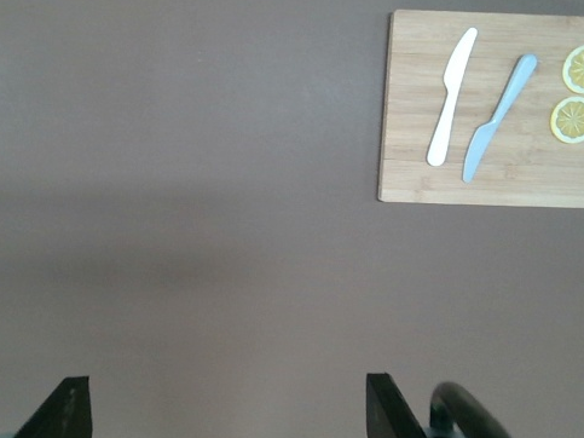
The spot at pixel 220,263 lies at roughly 63.0 cm from the camera.
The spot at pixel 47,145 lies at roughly 58.3 cm from the camera.
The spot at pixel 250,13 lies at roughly 57.6 cm from the camera.
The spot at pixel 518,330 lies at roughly 68.3 cm from the camera.
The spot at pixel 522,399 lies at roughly 70.4 cm from the camera.
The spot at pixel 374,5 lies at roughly 58.7 cm from the camera.
